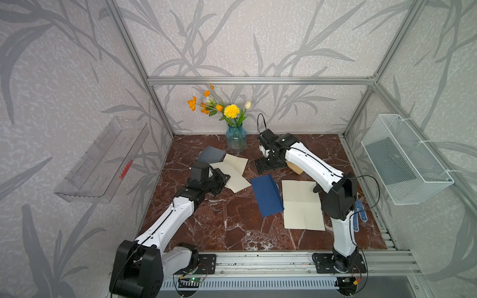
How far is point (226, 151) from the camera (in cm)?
113.8
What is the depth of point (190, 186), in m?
0.64
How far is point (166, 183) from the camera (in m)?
1.00
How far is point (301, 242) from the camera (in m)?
0.81
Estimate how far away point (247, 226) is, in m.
0.85
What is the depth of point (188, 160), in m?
1.10
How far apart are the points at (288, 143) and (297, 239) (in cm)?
47.2
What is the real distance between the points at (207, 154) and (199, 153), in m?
0.08
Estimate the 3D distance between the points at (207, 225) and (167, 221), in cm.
40.0
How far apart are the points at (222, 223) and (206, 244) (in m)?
0.11
